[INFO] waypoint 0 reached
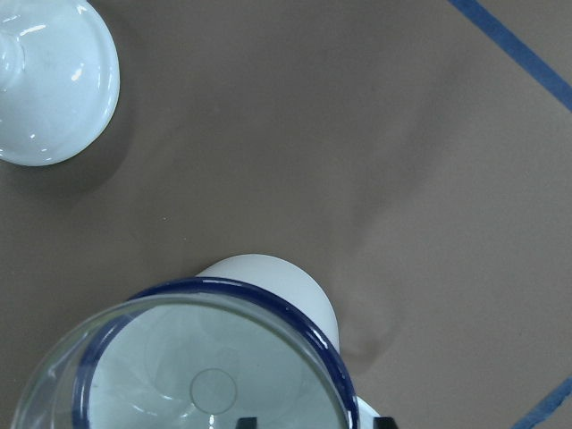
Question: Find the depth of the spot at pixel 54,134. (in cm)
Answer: Depth: 23.9 cm.

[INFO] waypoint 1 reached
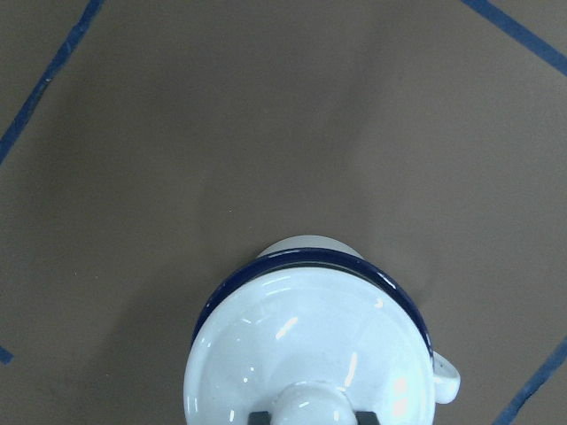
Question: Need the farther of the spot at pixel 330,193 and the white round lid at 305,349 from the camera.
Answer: The spot at pixel 330,193.

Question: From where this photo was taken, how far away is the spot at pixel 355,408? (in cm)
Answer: Approximately 16.4 cm.

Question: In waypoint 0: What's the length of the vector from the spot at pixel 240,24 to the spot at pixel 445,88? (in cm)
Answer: About 12.2 cm, straight-line.

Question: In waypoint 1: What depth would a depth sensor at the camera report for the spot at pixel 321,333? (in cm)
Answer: Around 16.7 cm.

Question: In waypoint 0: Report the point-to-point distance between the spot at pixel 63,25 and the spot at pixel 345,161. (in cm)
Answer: Straight line: 17.7 cm.

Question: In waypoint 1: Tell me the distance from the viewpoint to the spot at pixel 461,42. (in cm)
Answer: I'd say 26.9 cm.

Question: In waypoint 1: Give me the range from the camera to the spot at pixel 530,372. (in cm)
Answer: Depth: 28.0 cm.

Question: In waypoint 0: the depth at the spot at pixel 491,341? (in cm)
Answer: I'd say 23.7 cm.

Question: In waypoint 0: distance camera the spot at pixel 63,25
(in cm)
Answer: Approximately 23.3 cm.

